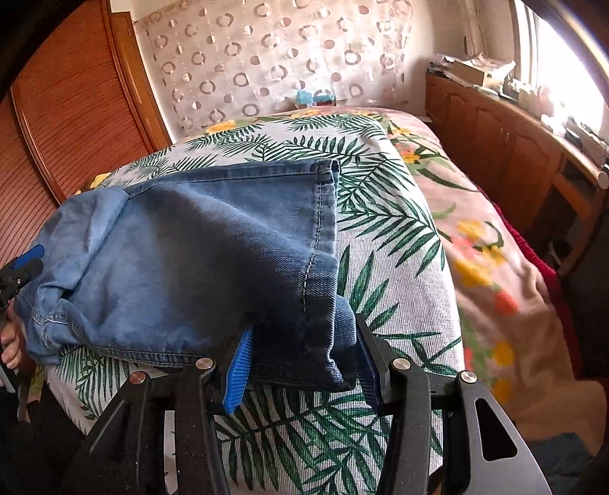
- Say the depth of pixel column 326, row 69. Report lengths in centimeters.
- 134.9cm
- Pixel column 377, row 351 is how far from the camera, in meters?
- 0.084m
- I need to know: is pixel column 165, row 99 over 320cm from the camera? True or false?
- false
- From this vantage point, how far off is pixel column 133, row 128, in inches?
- 33.3in
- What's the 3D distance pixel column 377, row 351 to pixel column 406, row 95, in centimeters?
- 207.1cm
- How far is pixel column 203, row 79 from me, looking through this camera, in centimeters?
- 136.6cm
